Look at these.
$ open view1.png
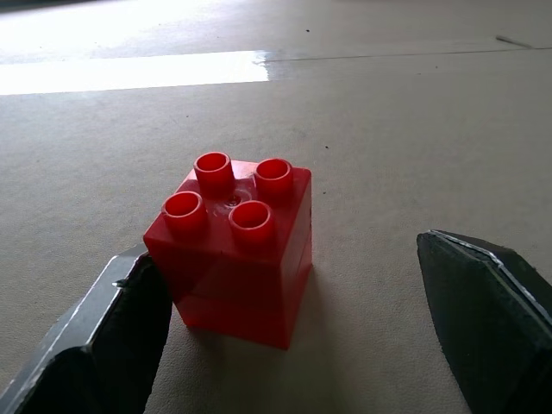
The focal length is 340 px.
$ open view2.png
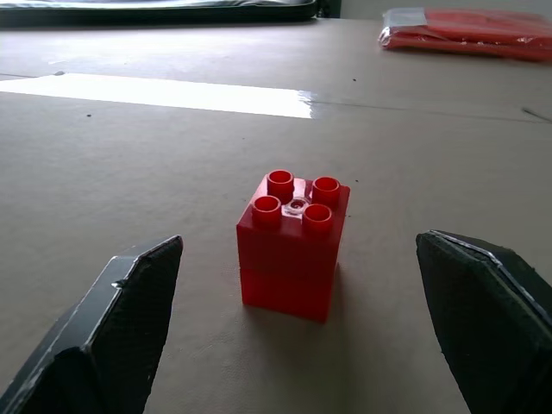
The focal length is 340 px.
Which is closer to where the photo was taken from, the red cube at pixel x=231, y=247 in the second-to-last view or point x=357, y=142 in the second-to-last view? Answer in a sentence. The red cube at pixel x=231, y=247 in the second-to-last view is closer.
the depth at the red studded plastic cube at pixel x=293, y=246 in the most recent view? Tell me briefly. Approximately 11.3cm.
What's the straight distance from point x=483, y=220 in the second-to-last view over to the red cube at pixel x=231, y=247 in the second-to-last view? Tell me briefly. Looks like 9.6cm.
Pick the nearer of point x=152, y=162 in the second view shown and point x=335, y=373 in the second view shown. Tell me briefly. Closer: point x=335, y=373 in the second view shown
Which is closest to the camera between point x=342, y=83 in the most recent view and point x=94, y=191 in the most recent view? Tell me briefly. Looks like point x=94, y=191 in the most recent view.
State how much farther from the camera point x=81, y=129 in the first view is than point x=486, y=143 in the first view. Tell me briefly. Just about 3.9cm.
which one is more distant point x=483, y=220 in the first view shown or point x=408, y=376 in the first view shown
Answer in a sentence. The more distant is point x=483, y=220 in the first view shown.
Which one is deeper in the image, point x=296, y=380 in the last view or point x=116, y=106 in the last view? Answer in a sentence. I think point x=116, y=106 in the last view.
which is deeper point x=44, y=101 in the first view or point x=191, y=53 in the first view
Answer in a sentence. It would be point x=191, y=53 in the first view.
